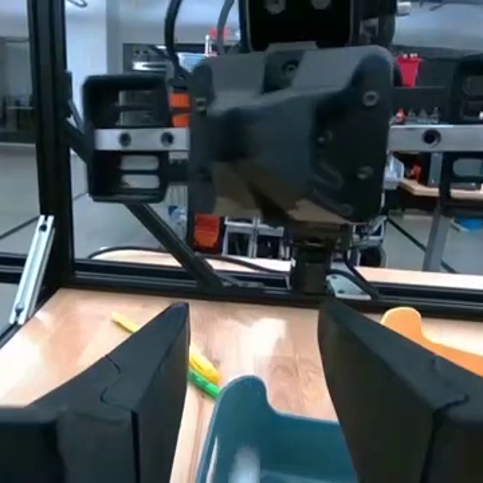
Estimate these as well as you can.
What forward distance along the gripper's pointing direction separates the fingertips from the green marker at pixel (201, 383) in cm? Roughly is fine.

Still 26 cm.

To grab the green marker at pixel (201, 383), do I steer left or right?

It's left for the green marker at pixel (201, 383).

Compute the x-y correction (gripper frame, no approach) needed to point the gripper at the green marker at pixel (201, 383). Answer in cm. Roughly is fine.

Move the gripper 2 cm to the left and 22 cm down.

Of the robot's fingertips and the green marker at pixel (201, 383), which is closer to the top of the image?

The robot's fingertips are nearer the top of the image than the green marker at pixel (201, 383).

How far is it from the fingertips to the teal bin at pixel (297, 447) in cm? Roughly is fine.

Distance is 25 cm.

